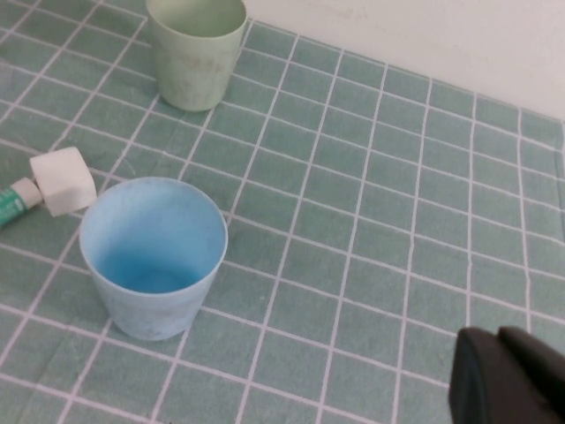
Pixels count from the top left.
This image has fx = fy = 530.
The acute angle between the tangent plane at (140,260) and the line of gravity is 13°.
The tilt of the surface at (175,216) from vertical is 9°.
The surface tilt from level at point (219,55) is 83°.
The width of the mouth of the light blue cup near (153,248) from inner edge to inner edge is 7.4 cm.
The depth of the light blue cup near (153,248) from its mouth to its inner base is 8.8 cm.
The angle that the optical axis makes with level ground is 51°.
